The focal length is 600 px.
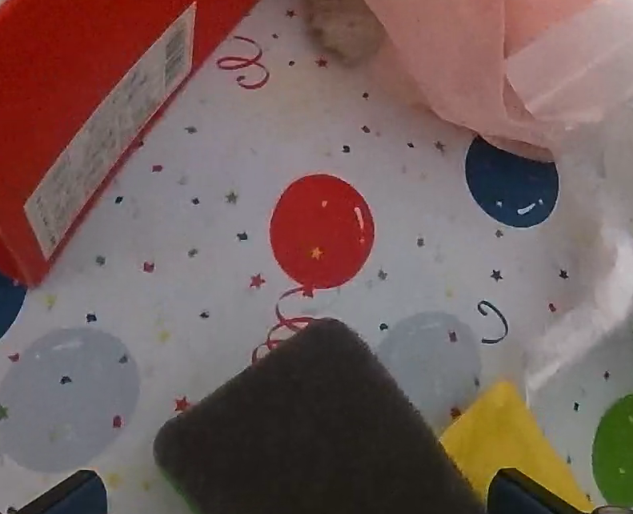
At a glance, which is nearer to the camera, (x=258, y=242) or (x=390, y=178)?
(x=258, y=242)

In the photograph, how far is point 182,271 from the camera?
201 millimetres

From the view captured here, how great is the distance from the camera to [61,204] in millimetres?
175

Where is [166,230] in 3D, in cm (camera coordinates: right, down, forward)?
(-5.2, -1.0, 20.6)

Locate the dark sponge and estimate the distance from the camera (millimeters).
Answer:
[322, 463], 156 millimeters

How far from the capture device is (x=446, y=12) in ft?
0.62

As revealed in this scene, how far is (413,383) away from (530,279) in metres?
0.07

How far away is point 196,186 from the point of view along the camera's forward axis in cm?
21.5

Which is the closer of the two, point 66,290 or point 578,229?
point 66,290

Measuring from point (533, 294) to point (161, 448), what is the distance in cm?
15.2

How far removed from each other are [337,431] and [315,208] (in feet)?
0.29

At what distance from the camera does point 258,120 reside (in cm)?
23.2

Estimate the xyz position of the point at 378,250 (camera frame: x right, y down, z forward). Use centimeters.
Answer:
(2.2, -0.3, 21.9)

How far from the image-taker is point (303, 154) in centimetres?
23.0

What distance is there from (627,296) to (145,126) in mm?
192

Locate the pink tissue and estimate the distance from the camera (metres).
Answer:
(506, 14), 0.181 metres

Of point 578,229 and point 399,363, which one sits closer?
point 399,363

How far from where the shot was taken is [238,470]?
0.494ft

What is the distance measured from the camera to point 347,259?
215 mm

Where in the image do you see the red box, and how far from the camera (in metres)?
[49, 64], 0.132 metres
